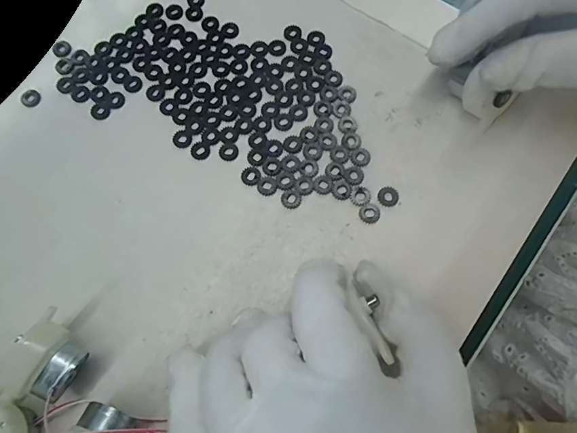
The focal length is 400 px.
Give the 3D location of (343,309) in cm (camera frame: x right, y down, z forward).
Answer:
(2.1, 3.6, 15.3)

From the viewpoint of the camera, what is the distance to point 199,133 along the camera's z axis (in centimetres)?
22.4

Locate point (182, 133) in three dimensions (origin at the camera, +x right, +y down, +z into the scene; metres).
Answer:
(-0.060, -0.047, 0.224)

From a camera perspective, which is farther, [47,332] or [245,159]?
[245,159]

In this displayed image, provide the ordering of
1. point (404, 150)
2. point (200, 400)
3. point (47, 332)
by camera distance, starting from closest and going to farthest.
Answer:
point (200, 400) → point (47, 332) → point (404, 150)

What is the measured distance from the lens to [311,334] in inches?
5.92

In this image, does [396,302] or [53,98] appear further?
[53,98]

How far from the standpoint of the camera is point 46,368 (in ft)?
0.56

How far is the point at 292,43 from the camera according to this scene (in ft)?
0.78

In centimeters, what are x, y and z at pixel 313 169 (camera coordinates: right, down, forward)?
(1.3, -2.6, 21.5)

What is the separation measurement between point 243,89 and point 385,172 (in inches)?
3.72

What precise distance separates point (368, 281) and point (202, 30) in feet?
0.59

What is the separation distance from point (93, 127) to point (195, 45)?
0.08 metres

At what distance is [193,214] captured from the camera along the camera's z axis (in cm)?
21.2

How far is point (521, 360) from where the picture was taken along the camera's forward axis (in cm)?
26.7

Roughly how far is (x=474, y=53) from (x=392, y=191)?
0.08 m

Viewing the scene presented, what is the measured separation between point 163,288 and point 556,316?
0.24 meters

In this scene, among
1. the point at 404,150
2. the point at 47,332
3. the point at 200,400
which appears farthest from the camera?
the point at 404,150

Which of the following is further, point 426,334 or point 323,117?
point 323,117

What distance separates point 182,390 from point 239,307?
4.7 cm

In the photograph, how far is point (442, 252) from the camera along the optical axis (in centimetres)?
20.3

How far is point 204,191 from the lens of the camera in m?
0.21

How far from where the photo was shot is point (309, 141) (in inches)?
8.65
